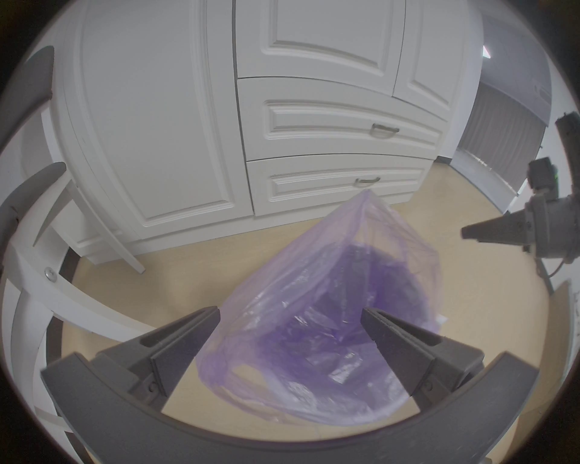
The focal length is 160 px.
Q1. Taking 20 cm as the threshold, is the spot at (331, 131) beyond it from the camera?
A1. yes

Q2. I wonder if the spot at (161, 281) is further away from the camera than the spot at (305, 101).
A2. yes

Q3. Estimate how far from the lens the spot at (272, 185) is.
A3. 42.4 cm

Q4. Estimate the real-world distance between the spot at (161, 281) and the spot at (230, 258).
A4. 25.0 cm

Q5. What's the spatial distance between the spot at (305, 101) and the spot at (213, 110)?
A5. 19.4 cm

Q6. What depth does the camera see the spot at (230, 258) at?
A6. 47.6 cm

